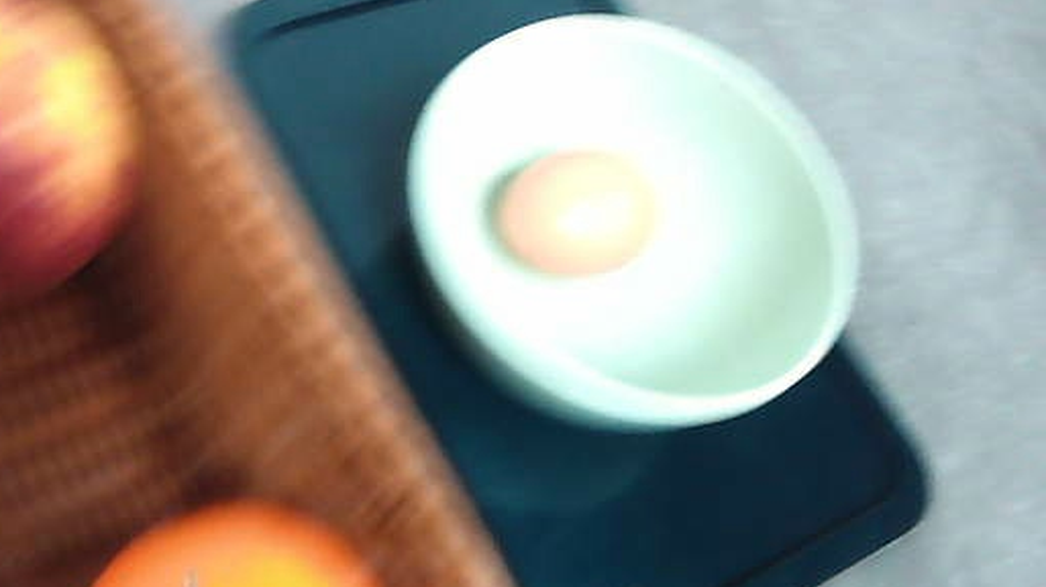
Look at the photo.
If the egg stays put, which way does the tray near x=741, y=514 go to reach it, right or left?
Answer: Left.
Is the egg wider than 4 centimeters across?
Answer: Yes.
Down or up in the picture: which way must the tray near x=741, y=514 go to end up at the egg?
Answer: Up.
